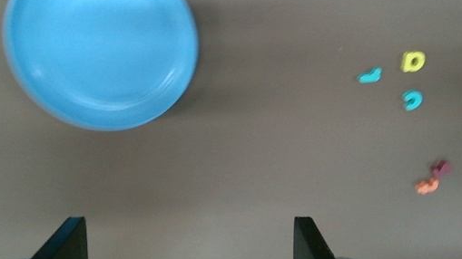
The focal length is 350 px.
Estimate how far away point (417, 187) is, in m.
0.514
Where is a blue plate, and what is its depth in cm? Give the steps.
Location: (100, 42)
Opposite edges: (4, 39), (196, 39)
Apparent size = 196 − 4 = 192 px
True size ≈ 19.7 cm
Distance from the camera = focal length × true size / apparent size = 350 × 19.7 / 192 = 35.9 cm
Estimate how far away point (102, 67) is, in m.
0.397
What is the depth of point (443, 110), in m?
0.471
